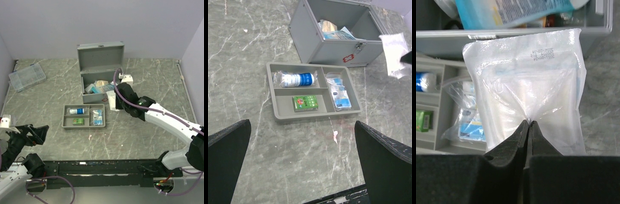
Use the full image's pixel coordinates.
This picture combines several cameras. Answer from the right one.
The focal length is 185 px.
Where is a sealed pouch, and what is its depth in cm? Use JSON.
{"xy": [531, 85], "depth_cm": 14.3}
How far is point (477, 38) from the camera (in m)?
0.191
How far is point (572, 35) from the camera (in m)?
0.136
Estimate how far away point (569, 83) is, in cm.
14.1
